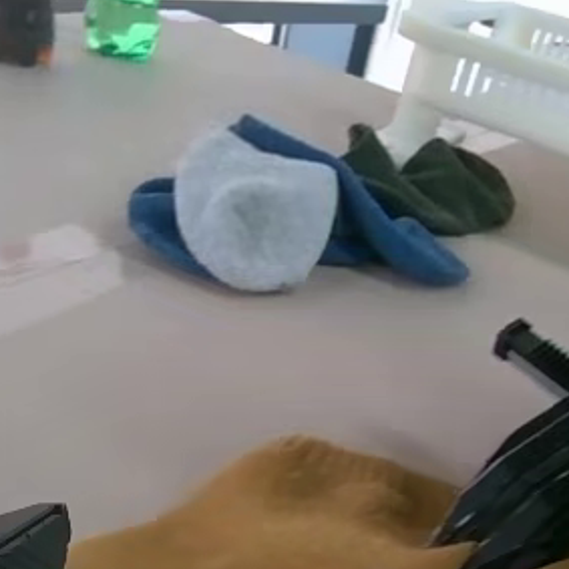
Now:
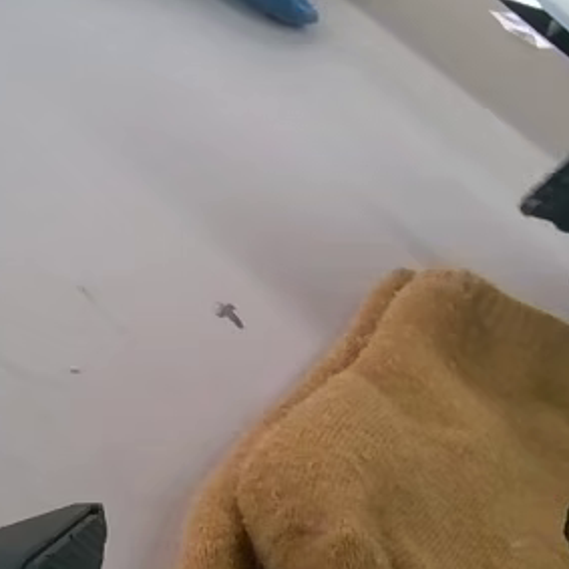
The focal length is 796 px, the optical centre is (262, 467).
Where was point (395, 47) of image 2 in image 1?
[548, 269]
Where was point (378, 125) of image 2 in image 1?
hidden
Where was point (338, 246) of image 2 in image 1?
hidden
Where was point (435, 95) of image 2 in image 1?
out of view
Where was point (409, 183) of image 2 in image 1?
out of view
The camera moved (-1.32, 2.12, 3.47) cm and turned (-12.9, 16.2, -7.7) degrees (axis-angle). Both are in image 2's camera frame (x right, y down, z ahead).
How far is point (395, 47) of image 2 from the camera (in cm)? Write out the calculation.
In image 1: (548, 269)
Lens distortion: too large to triangulate
Depth ≈ 42.4 cm
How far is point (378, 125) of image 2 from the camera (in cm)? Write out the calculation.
In image 1: hidden, so can't triangulate
Depth ≈ 33.9 cm
